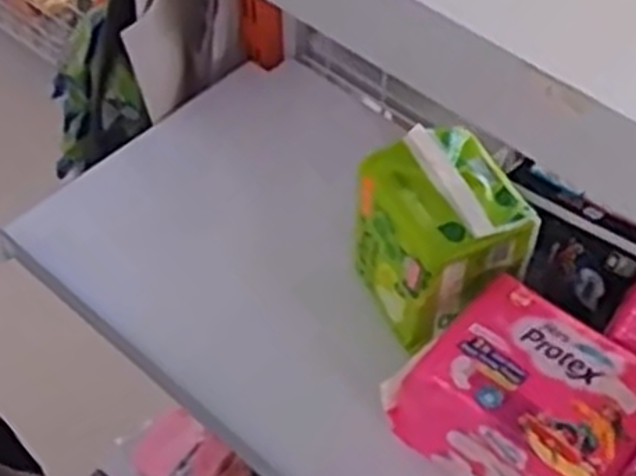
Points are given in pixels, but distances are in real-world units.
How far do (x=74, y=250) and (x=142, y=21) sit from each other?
8.27 inches

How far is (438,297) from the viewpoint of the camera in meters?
0.635

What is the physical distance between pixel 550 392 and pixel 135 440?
0.600 meters

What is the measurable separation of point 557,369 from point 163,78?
1.330ft

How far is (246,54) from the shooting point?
0.862 metres

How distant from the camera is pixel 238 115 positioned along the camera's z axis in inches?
33.39

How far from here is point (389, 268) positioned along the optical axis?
653 mm

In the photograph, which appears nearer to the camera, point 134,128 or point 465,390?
point 465,390

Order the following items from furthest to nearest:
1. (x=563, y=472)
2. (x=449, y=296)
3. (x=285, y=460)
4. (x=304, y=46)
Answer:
(x=304, y=46) > (x=285, y=460) > (x=449, y=296) > (x=563, y=472)

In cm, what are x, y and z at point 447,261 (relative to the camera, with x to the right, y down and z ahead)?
(7.9, 1.4, 60.2)

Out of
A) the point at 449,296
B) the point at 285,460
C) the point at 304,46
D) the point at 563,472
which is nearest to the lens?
the point at 563,472

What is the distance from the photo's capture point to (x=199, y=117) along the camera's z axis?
830 millimetres

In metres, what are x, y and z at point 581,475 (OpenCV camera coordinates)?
(0.144, 0.130, 0.540)

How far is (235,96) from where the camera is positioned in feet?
2.751

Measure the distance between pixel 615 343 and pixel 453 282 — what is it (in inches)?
4.17

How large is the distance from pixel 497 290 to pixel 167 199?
0.353 meters

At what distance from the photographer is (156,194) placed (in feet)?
2.810

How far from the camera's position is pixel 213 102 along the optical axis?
835 millimetres

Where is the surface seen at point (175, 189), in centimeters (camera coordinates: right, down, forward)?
(-12.3, -4.2, 86.6)

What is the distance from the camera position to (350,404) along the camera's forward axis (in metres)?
0.787

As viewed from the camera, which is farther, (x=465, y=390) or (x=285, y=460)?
(x=285, y=460)

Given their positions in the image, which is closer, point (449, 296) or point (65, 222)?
point (449, 296)

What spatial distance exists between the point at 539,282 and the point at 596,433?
15.2cm
